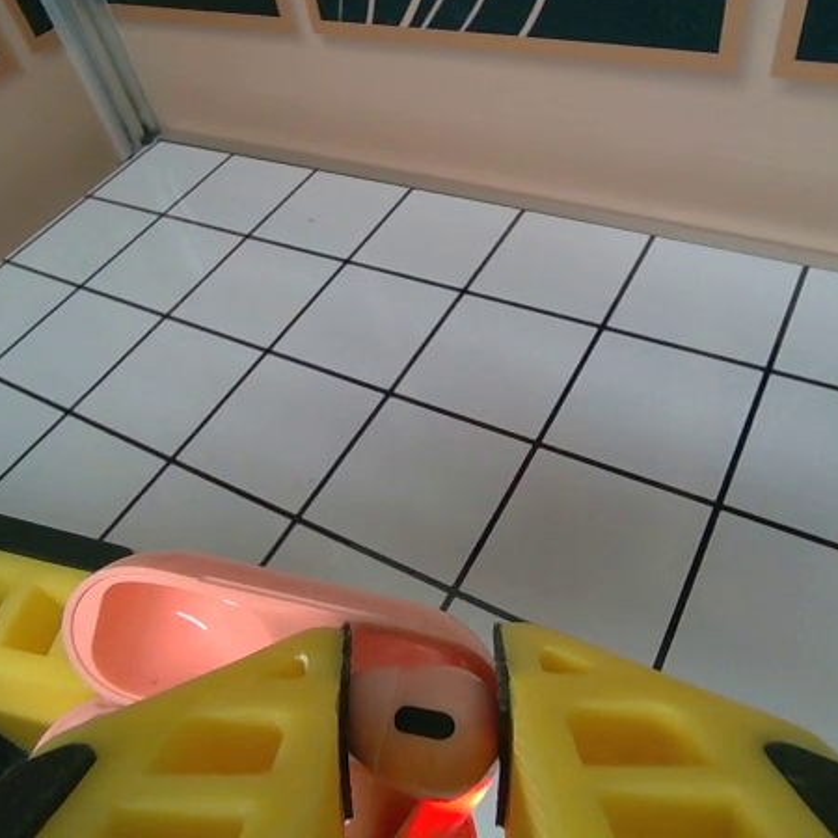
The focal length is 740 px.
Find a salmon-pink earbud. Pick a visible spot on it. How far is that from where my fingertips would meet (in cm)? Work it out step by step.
Where the fingertips would meet: at (425, 670), depth ~ 9.3 cm
Salmon-pink earbud: at (419, 721), depth ~ 8.3 cm
Ahead = object depth - fingertip depth = 8.3 - 9.3 = -1.0 cm
Right of the fingertips ~ -0.1 cm
Down from the fingertips ~ 0.2 cm
Straight-line distance = sqrt(ahead**2 + right**2 + down**2) = sqrt((-1.0)**2 + (-0.1)**2 + 0.2**2) = 1.0 cm
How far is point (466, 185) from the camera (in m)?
0.60
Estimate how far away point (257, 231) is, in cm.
60.1
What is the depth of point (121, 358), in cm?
52.5
